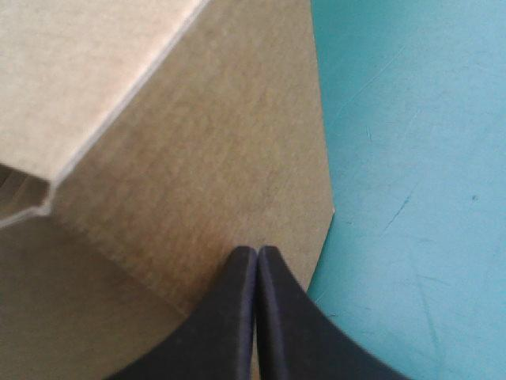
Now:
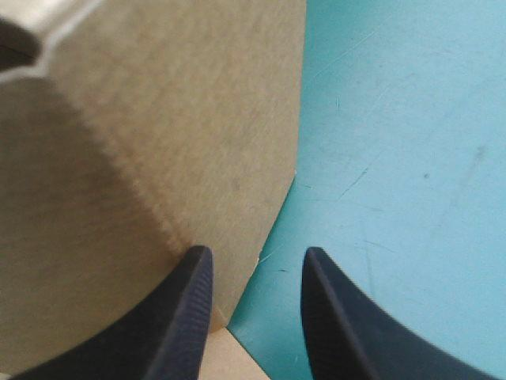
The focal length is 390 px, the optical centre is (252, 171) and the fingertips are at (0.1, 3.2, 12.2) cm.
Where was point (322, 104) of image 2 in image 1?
[351, 136]
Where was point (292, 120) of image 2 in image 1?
[319, 166]
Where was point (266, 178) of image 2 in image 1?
[298, 227]
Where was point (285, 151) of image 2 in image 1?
[317, 196]
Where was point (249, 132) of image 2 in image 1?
[269, 193]
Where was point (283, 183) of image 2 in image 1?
[320, 225]
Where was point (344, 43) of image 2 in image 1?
[366, 72]
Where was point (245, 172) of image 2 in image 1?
[271, 229]
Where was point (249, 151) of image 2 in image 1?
[273, 209]
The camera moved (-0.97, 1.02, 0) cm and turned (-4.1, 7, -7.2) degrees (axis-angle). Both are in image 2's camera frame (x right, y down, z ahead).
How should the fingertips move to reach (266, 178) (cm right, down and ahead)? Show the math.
Match in image 1: (298, 227)
Lens distortion: small
Corrected for the turn = (298, 227) rotated by (4.1, -7, 7.2) degrees = (245, 201)
Parallax in y = 201 - 178 = 23 px
Pixels from centre = 201 - 171 = 30 px
Depth = (focal length * move down - pixels from centre * move ahead) / parallax = (390 * 1.02 - 30 * 0) / 23 = (397.8 - 0) / 23 = 397.8 / 23 = 17.3 cm
Right of the camera = (x - centre x) * depth / focal length = (266 - 252) * 17.3 / 390 = 0.6 cm
Down from the camera = (y - centre y) * depth / focal length = (178 - 171) * 17.3 / 390 = 0.3 cm
From the fingertips = (right, down, depth) - fingertips = (0.6, 0.3, 17.3) - (0.1, 3.2, 12.2) = (0.5, -2.9, 5.1) cm
Between the fingers? no
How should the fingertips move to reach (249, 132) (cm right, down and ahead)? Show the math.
Match in image 1: (269, 193)
Lens distortion: small
Corrected for the turn = (269, 193) rotated by (4.1, -7, 7.2) degrees = (220, 164)
Parallax in y = 164 - 132 = 32 px
Pixels from centre = 164 - 171 = -7 px
Depth = (focal length * move down - pixels from centre * move ahead) / parallax = (390 * 1.02 - (-7) * 0) / 32 = (397.8 - 0) / 32 = 397.8 / 32 = 12.4 cm
Right of the camera = (x - centre x) * depth / focal length = (249 - 252) * 12.4 / 390 = -0.1 cm
Down from the camera = (y - centre y) * depth / focal length = (132 - 171) * 12.4 / 390 = -1.2 cm
From the fingertips = (right, down, depth) - fingertips = (-0.1, -1.2, 12.4) - (0.1, 3.2, 12.2) = (-0.2, -4.4, 0.2) cm
Between the fingers? no
